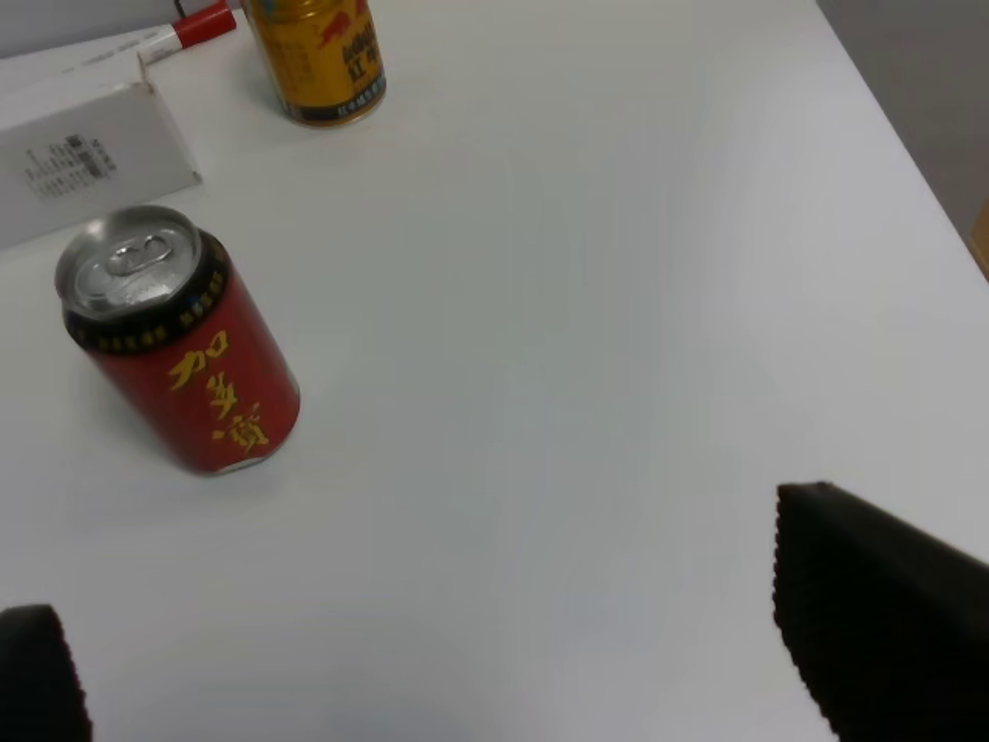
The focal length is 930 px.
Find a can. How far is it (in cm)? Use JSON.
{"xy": [159, 308], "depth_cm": 33.7}
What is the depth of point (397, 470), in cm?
41.1
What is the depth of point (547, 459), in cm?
40.6
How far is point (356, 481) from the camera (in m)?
0.410
